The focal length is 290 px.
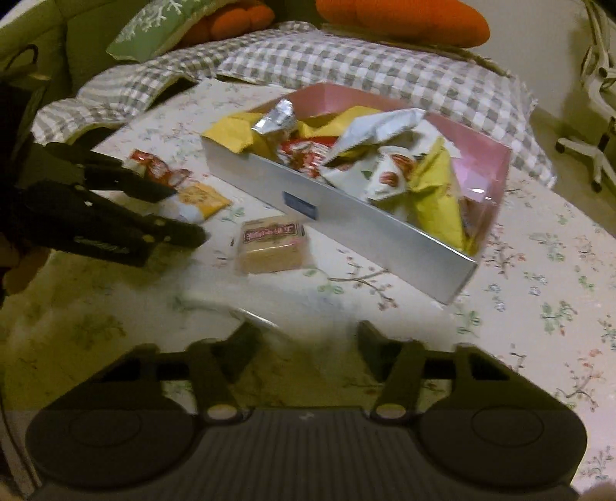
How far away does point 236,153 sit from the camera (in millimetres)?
214

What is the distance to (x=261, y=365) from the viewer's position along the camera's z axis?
15.2 centimetres

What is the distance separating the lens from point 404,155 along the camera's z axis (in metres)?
0.185

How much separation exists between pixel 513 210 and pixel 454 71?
0.255m

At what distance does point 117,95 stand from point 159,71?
4.17 inches

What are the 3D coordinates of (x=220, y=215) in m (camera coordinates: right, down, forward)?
(-0.072, -0.040, 0.235)

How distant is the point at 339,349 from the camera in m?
0.158

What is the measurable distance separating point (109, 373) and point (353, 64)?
0.460 metres

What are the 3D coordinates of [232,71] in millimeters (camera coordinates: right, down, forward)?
(-133, -349, 428)

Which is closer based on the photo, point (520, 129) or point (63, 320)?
point (63, 320)

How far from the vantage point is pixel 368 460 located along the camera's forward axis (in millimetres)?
41

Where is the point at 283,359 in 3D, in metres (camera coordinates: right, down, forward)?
(-0.012, 0.055, 0.154)

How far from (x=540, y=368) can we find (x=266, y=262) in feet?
0.681

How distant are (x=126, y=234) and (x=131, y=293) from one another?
2.94 inches

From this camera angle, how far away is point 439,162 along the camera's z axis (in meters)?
0.154

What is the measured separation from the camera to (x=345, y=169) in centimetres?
19.6

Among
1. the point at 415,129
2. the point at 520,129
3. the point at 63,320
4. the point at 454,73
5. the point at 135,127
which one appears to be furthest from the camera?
the point at 135,127

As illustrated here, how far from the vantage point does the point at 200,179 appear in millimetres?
267

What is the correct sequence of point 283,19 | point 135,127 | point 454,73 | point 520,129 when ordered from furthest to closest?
point 283,19
point 135,127
point 454,73
point 520,129

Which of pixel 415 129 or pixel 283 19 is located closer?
pixel 415 129

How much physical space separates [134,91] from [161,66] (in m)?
0.086

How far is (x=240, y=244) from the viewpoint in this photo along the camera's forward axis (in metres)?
0.188
